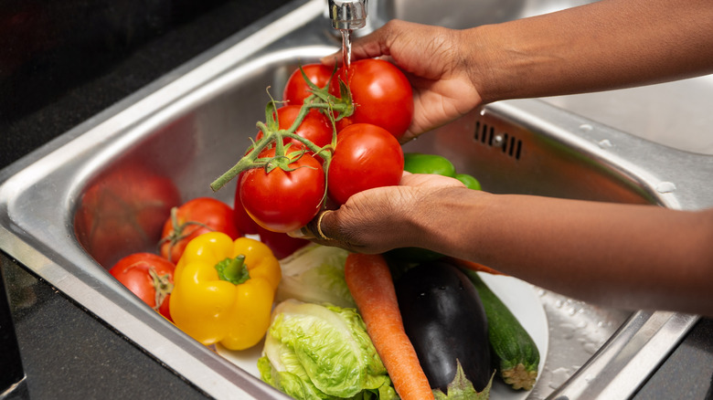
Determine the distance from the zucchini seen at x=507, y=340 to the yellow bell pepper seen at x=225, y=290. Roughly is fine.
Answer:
254 mm
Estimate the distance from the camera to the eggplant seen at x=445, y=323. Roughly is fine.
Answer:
884 mm
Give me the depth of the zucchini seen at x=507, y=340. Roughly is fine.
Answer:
901 mm
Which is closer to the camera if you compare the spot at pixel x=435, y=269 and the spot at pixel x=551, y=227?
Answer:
the spot at pixel x=551, y=227
